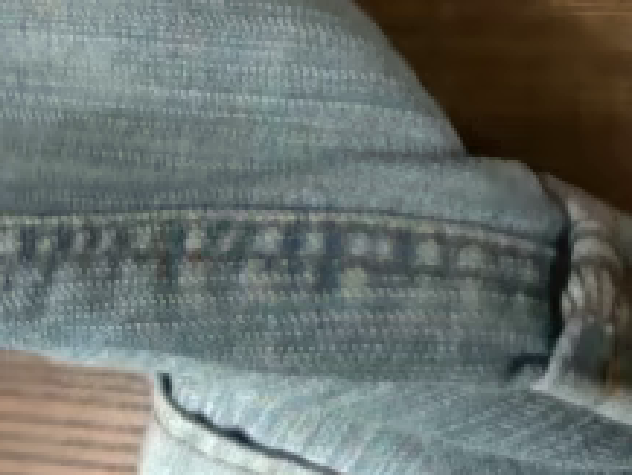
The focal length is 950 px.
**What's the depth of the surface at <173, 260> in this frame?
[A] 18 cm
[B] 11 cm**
[B]

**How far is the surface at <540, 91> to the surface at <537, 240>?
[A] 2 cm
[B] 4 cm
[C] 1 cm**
[B]

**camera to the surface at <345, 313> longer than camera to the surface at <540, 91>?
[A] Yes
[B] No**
[B]

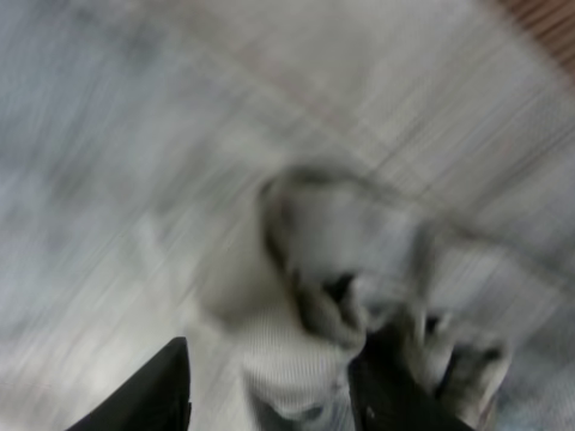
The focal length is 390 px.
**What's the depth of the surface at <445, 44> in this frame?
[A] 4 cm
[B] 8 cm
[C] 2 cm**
[B]

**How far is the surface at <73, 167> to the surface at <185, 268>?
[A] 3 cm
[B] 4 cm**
[B]

